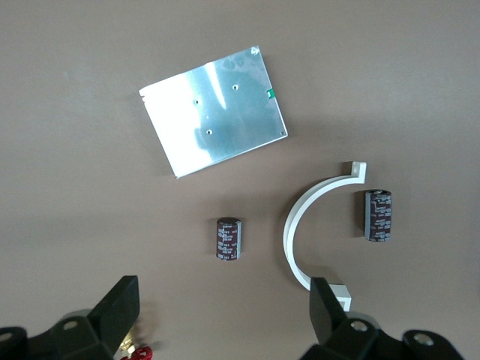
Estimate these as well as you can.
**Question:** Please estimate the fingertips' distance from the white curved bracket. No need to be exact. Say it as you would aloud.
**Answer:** twenty-two centimetres

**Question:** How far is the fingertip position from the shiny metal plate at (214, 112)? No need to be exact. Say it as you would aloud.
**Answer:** twenty centimetres

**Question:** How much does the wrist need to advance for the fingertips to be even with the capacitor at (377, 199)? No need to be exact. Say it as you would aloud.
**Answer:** nineteen centimetres

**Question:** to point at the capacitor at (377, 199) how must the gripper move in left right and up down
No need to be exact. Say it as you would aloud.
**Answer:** right: seventeen centimetres, up: three centimetres

